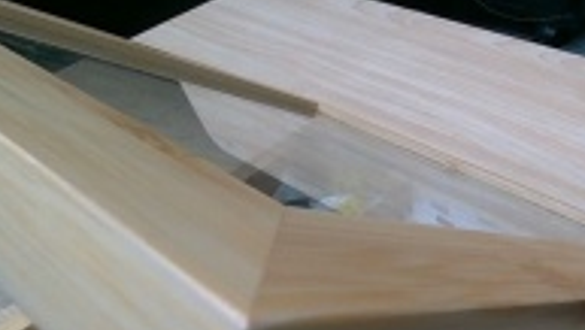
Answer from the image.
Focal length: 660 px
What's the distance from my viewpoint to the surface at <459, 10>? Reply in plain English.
Around 182.5 centimeters.
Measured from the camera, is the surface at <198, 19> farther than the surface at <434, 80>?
Yes.
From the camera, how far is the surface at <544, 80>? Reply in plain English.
The depth is 47.7 centimeters.
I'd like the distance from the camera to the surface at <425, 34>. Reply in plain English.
About 57.3 centimeters from the camera.
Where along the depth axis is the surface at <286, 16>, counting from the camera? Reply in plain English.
About 65.8 centimeters from the camera.
